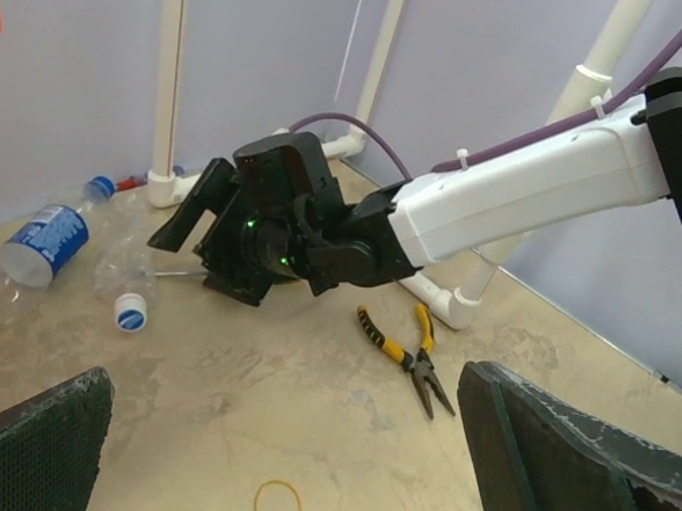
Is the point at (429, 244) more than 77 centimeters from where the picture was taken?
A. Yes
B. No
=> B
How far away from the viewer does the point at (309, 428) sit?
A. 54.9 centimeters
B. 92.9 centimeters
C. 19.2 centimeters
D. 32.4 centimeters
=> A
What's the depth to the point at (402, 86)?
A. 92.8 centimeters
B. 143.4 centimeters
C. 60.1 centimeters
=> A
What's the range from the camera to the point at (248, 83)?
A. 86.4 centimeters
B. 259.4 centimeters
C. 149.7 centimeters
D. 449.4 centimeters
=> A
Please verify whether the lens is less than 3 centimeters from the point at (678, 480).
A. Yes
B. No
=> B
